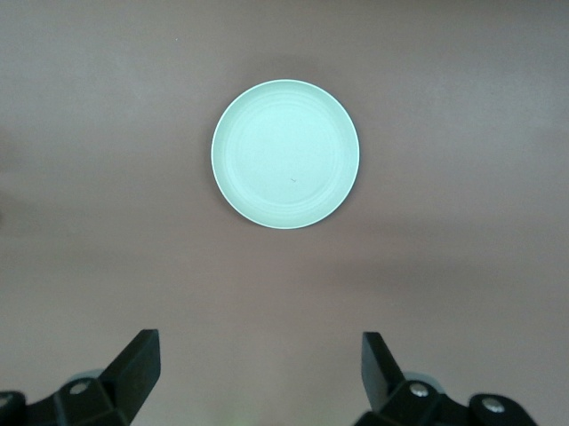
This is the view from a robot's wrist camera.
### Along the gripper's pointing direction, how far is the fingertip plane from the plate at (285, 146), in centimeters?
39.3 centimeters more.

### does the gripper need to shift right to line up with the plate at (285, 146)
Yes

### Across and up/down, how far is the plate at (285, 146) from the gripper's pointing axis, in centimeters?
You'd move 1.3 centimeters right and 12.1 centimeters up.

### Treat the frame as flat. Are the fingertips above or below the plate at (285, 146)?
In the frame, the fingertips are below the plate at (285, 146).

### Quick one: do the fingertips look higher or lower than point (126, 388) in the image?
In the image, the fingertips appear higher than point (126, 388).

